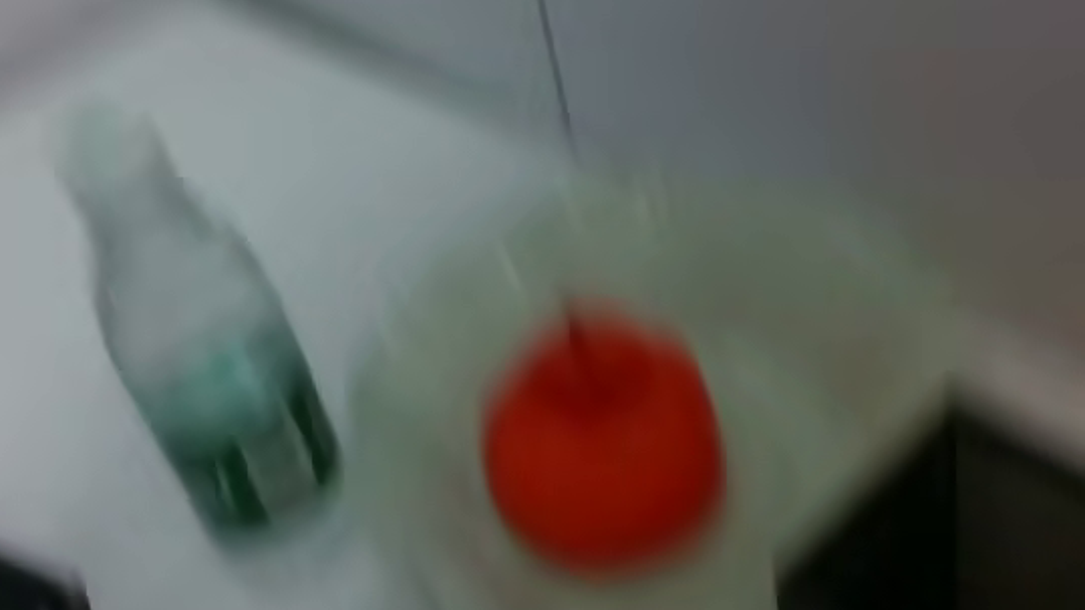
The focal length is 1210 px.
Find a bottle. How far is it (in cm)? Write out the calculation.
Location: (202, 343)
Opposite edges: (111, 353), (264, 277)
Apparent size = sqrt((264 - 111)^2 + (353 - 277)^2) = 171 px
True size ≈ 5.6 cm
Depth = focal length * true size / apparent size = 1210 * 5.6 / 171 = 39.6 cm
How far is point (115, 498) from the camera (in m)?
0.53
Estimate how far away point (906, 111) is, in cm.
42.7
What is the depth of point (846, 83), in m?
0.44
